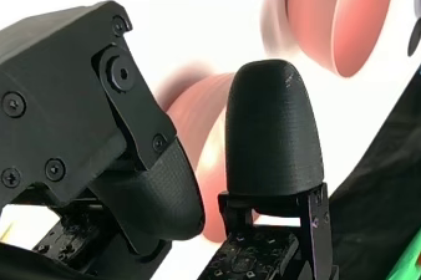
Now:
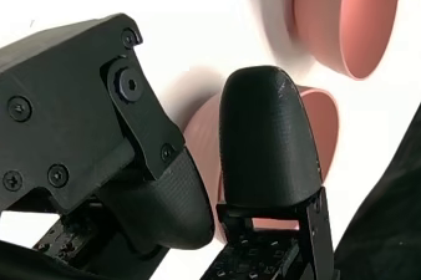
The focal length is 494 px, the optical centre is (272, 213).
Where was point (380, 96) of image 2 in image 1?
[358, 95]
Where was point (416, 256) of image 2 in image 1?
[373, 255]
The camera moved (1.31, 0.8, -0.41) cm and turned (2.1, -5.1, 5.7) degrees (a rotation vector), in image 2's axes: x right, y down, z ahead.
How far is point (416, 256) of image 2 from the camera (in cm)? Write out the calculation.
Match in image 1: (373, 255)
Lens distortion: small
Without the rotation = (373, 255) rotated by (-2.1, 5.1, -5.7) degrees = (425, 262)
Disparity in x = 425 - 416 = 9 px, too small to triangulate
Estimated depth ≈ 86.5 cm
